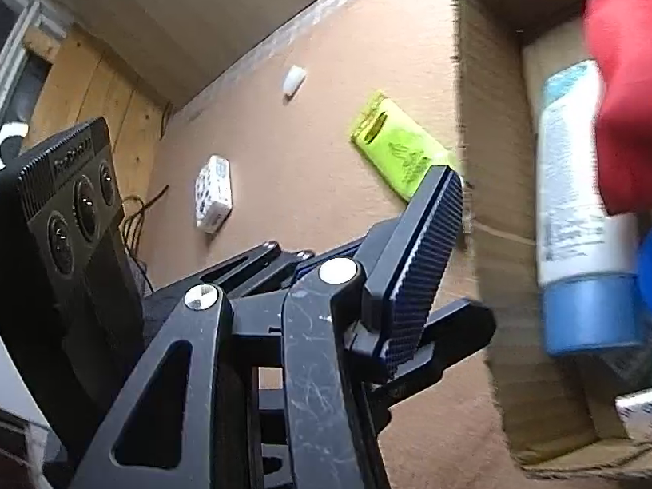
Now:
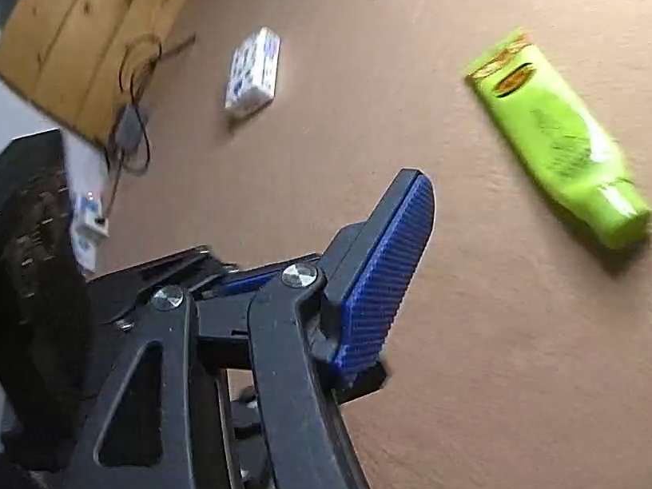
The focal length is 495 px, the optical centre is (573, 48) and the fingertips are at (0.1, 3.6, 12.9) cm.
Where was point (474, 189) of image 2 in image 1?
[367, 218]
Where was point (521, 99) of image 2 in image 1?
[381, 139]
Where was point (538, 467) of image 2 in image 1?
[452, 428]
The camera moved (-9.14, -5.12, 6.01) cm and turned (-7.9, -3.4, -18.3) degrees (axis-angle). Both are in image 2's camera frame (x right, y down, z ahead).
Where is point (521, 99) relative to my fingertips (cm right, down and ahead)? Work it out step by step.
Same point in image 1: (381, 139)
Lens distortion: too large to triangulate
Depth by eye ≈ 27.2 cm
Right of the camera = (x − centre x) × depth / focal length = (521 − 573) × 27.2 / 495 = -2.9 cm
Down from the camera = (y − centre y) × depth / focal length = (99 − 48) × 27.2 / 495 = 2.8 cm
Offset = (right, down, depth) − fingertips = (-2.9, 2.8, 27.2) − (0.1, 3.6, 12.9) = (-3.0, -0.8, 14.3) cm
Between the fingers? no
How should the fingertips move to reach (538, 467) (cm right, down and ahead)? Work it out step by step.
Same point in image 1: (452, 428)
Lens distortion: too large to triangulate
Depth by eye ≈ 16.9 cm
Right of the camera ≈ -1.7 cm
Down from the camera ≈ 19.7 cm
Offset = (right, down, depth) − fingertips = (-1.7, 19.7, 16.9) − (0.1, 3.6, 12.9) = (-1.8, 16.1, 4.0) cm
Between the fingers? no
